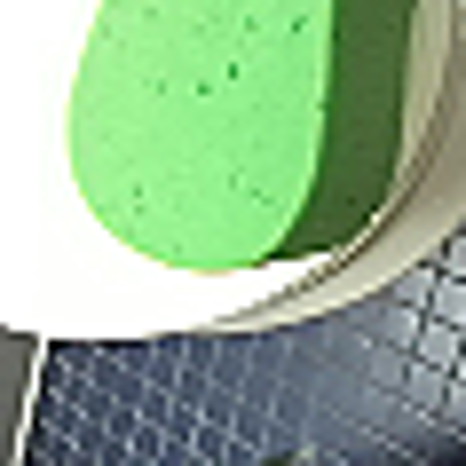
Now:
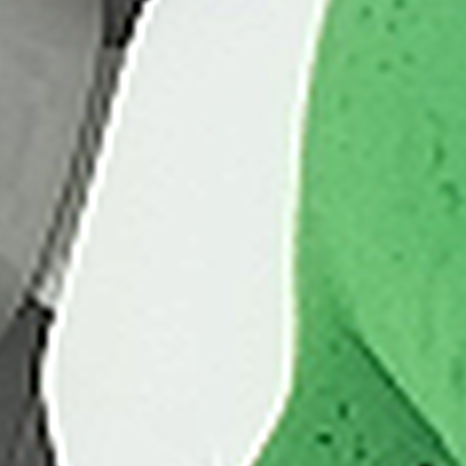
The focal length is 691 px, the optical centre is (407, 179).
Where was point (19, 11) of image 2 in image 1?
out of view
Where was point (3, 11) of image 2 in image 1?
out of view
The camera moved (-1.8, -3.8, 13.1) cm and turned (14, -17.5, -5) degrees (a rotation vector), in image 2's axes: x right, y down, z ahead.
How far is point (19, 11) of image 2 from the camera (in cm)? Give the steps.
Match in image 1: out of view, so can't triangulate
Depth by eye ≈ 45.6 cm
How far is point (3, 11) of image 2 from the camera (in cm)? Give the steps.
Match in image 1: out of view, so can't triangulate
Depth by eye ≈ 45.2 cm
